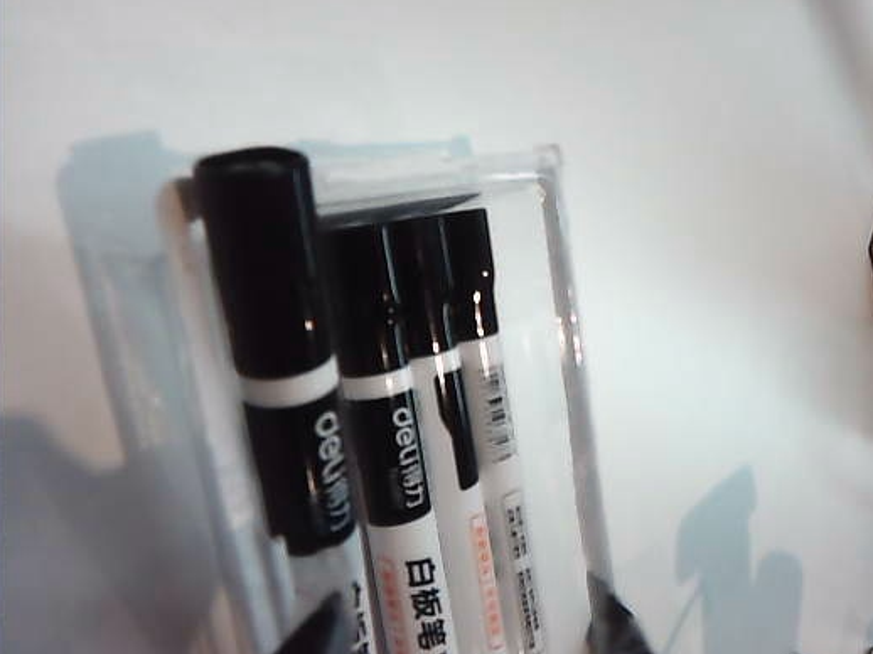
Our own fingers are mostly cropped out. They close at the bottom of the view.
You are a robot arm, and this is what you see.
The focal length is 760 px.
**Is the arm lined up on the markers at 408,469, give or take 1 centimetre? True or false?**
false

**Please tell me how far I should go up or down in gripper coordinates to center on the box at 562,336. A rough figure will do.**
4 centimetres down

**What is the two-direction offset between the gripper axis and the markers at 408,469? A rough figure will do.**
2 centimetres to the left; 3 centimetres down

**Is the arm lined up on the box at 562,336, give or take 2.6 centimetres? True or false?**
false

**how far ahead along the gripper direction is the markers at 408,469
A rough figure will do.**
6 centimetres

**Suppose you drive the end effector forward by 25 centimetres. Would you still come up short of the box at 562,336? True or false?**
false

